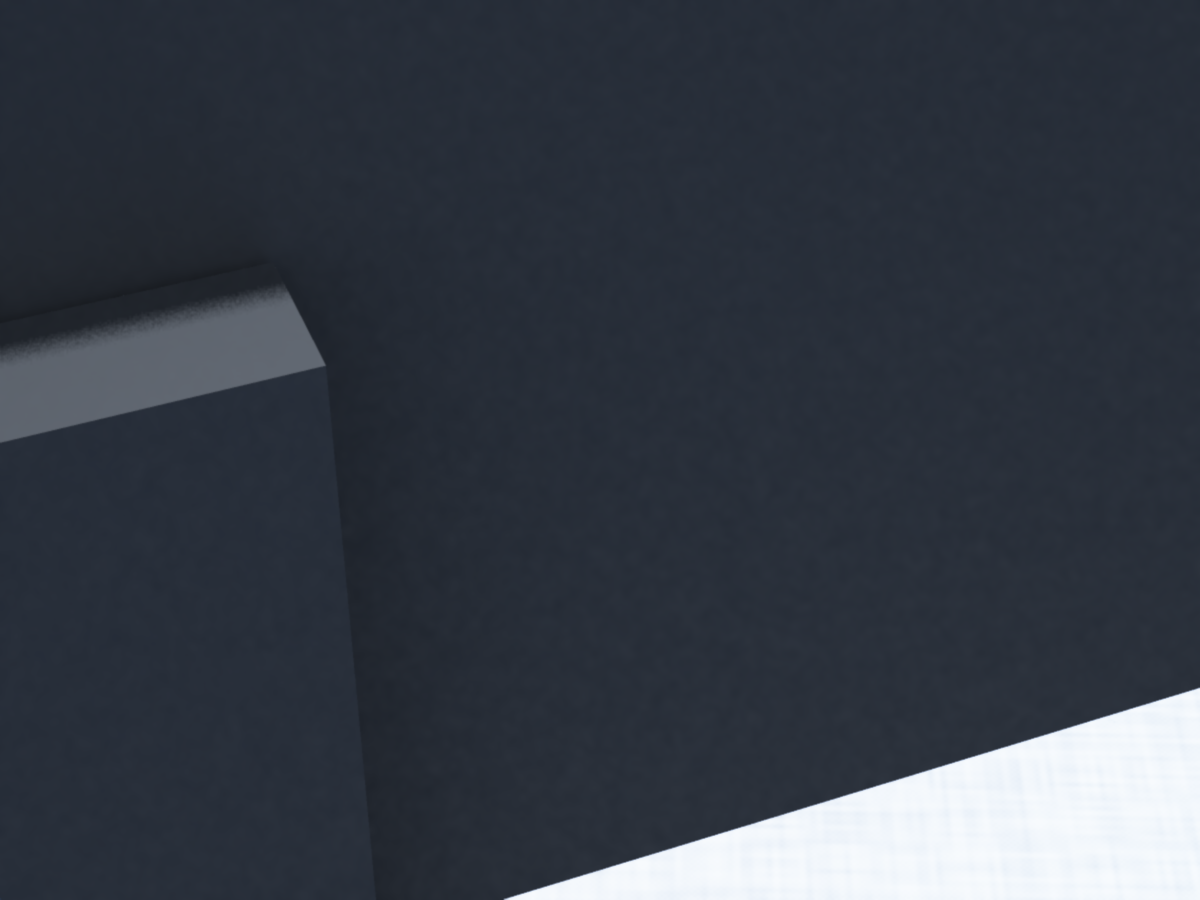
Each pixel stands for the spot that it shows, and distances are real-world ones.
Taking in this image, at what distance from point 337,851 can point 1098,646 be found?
0.158m

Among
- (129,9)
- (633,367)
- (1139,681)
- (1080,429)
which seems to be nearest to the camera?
(129,9)

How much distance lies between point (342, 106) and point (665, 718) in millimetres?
142

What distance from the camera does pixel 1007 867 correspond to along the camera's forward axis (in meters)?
0.632

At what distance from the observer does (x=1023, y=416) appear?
42.7cm

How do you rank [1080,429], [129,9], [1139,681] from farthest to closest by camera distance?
[1139,681] > [1080,429] > [129,9]

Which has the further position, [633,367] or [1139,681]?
[1139,681]

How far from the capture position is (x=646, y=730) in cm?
43.9

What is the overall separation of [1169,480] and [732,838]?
221mm

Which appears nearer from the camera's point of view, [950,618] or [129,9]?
[129,9]

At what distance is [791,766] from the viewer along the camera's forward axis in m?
0.460

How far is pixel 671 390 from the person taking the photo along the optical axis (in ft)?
1.292

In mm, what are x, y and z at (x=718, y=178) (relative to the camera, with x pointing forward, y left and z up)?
(372, -17, 40)

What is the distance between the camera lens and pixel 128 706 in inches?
13.97

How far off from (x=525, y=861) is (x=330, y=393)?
115mm

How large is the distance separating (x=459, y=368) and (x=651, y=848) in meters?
0.122

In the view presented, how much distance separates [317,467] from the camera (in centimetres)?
34.2

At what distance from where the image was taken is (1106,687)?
480 millimetres

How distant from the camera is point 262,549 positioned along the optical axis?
0.347m

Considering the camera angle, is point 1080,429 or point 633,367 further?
point 1080,429

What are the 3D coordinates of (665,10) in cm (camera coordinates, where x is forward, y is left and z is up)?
(35.1, -0.9, 6.0)

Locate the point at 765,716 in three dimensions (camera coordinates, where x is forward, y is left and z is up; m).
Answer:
(0.449, -0.029, -0.047)

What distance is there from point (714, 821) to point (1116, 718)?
24.0cm
